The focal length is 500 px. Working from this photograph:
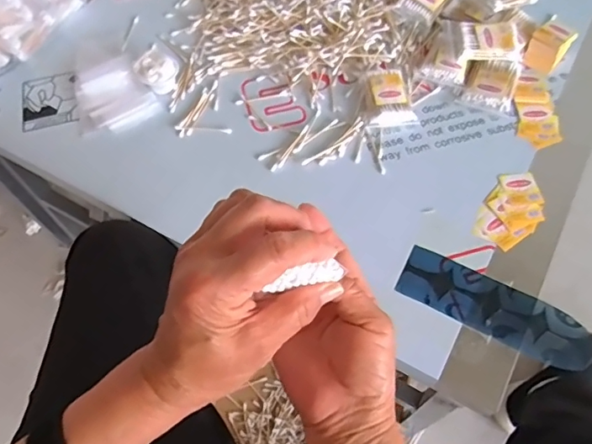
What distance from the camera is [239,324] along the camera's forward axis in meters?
0.257

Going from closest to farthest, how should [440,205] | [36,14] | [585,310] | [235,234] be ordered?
[235,234], [440,205], [36,14], [585,310]

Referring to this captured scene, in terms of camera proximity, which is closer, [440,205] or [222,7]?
[440,205]

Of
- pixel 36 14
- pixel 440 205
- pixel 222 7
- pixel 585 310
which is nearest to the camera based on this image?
pixel 440 205

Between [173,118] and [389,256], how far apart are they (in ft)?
1.057

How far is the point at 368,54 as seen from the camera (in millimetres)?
662

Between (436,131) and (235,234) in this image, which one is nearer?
(235,234)

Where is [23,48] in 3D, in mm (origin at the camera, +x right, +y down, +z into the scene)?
(-361, -230, 664)

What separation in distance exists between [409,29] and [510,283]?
38.0cm

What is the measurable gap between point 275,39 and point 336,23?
0.086m

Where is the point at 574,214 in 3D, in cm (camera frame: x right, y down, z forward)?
(59.6, -1.5, 106.8)

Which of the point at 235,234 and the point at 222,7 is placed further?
the point at 222,7

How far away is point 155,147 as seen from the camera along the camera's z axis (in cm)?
61.5

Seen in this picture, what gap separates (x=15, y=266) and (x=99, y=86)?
594 millimetres

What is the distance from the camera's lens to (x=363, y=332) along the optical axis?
0.999ft

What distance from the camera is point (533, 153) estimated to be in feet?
1.951

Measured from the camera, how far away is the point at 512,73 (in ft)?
2.081

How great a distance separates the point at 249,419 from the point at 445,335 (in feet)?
1.658

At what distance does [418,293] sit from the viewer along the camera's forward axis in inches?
20.47

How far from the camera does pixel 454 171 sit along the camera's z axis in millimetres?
588

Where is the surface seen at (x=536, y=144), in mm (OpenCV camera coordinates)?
(290, -93, 601)

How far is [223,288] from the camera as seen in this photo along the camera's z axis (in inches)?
9.47

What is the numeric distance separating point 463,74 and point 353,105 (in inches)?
5.83
